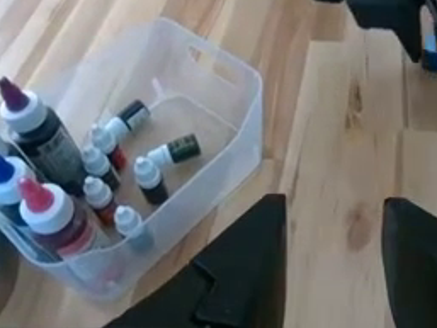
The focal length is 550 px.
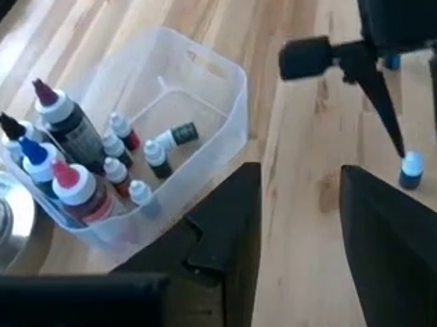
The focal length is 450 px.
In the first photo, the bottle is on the left.
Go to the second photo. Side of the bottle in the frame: left.
